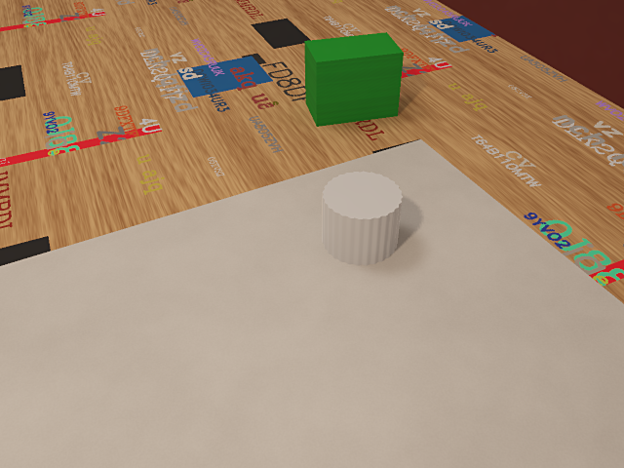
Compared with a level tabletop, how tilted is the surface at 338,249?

around 90 deg

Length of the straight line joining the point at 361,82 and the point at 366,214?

around 6 in

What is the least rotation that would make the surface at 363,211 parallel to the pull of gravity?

around 90 deg

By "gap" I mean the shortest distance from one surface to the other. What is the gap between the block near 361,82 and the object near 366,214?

around 4 in

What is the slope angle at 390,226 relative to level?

around 89 deg

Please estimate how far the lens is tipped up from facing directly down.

around 49 deg

